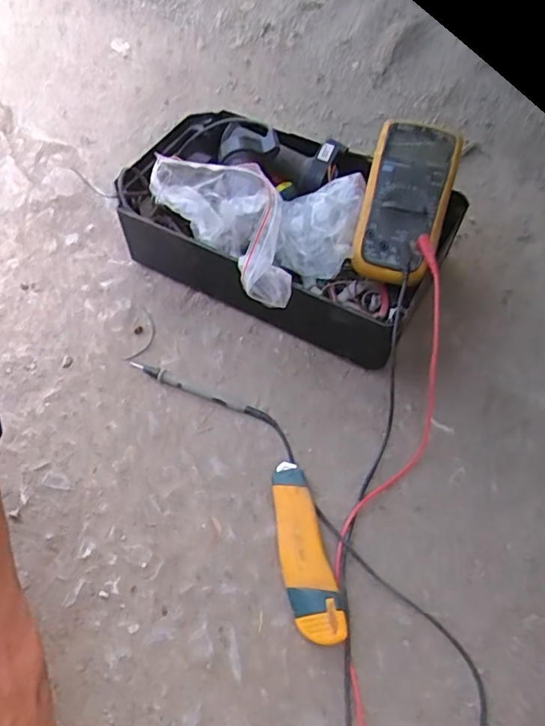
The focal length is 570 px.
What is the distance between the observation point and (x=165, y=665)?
1.442 feet

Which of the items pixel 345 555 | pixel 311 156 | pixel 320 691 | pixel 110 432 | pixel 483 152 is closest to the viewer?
pixel 320 691

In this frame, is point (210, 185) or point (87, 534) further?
point (210, 185)

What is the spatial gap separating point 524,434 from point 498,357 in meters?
0.09

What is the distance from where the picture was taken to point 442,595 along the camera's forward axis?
1.537 ft

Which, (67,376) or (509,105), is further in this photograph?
(509,105)

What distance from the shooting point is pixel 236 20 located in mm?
1070

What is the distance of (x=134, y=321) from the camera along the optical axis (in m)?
0.63

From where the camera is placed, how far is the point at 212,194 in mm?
571

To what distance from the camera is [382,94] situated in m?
0.90

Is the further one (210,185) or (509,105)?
(509,105)

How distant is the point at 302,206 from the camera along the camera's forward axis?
2.066ft

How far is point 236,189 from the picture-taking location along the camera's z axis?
563 mm

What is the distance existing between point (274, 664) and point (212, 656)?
0.160 feet

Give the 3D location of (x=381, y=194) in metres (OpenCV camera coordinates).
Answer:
(0.114, -0.176, 0.593)

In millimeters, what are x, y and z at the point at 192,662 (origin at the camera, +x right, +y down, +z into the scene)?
(-63, 233, 441)

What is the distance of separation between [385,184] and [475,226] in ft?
0.63

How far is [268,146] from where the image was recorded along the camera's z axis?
0.66 m

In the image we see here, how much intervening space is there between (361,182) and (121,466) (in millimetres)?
385

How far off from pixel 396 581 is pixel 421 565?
0.092 feet

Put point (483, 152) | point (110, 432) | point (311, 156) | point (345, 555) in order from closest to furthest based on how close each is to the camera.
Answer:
point (345, 555), point (110, 432), point (311, 156), point (483, 152)

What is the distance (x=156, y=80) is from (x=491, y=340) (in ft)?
2.10

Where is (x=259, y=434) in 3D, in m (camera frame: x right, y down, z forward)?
(-0.013, 0.070, 0.554)
